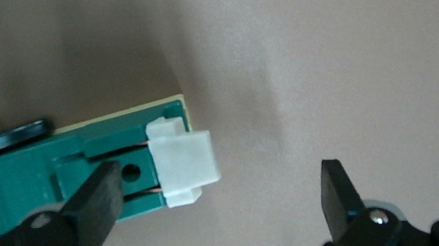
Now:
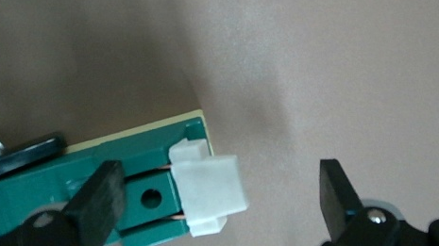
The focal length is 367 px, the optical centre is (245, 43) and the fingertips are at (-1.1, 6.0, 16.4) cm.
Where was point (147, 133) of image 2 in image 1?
[129, 115]
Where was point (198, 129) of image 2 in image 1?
[177, 110]
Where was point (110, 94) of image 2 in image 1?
[97, 80]
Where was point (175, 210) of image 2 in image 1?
[153, 184]
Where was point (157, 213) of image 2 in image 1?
[136, 187]
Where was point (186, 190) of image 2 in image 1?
[162, 164]
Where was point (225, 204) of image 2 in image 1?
[198, 175]
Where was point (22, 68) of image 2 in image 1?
[13, 58]
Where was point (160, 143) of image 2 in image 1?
[140, 122]
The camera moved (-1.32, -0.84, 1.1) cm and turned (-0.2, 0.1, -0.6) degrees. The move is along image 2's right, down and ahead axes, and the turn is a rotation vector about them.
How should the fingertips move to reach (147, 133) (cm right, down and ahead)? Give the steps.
Match in image 1: (129, 115)
Lens distortion: small
With the camera's turn undone = (129, 115) rotated by (0.2, -0.1, 0.6) degrees = (128, 112)
Shift in y = 112 − 133 = -21 px
Pixels from centre = 112 − 43 = 69 px
Depth = (focal length × move down − pixels from centre × move ahead) ÷ shift = (367 × (-0.84) − 69 × 1.1) ÷ (-21) = (-308.28 − 75.9) ÷ (-21) = -384.18 ÷ (-21) = 18.3 cm
Right of the camera = (x − centre x) × depth ÷ focal length = (147 − 245) × 18.3 ÷ 367 = -4.9 cm
Down from the camera = (y − centre y) × depth ÷ focal length = (133 − 43) × 18.3 ÷ 367 = 4.5 cm
From the fingertips = (right, down, depth) − fingertips = (-4.9, 4.5, 18.3) − (-1.1, 6.0, 16.4) = (-3.8, -1.5, 1.9) cm
Between the fingers? no
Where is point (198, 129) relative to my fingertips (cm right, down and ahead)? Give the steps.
Match in image 1: (177, 110)
Lens distortion: small
With the camera's turn undone = (177, 110) rotated by (0.2, -0.1, 0.6) degrees = (176, 108)
Shift in x = 176 − 198 = -22 px
Pixels from centre = 176 − 245 = -69 px
Depth = (focal length × move right − pixels from centre × move ahead) ÷ shift = (367 × (-1.32) − (-69) × 1.1) ÷ (-22) = (-484.44 − (-75.9)) ÷ (-22) = -408.54 ÷ (-22) = 18.6 cm
Right of the camera = (x − centre x) × depth ÷ focal length = (198 − 245) × 18.6 ÷ 367 = -2.4 cm
Down from the camera = (y − centre y) × depth ÷ focal length = (129 − 43) × 18.6 ÷ 367 = 4.4 cm
From the fingertips = (right, down, depth) − fingertips = (-2.4, 4.4, 18.6) − (-1.1, 6.0, 16.4) = (-1.3, -1.6, 2.2) cm
Between the fingers? no
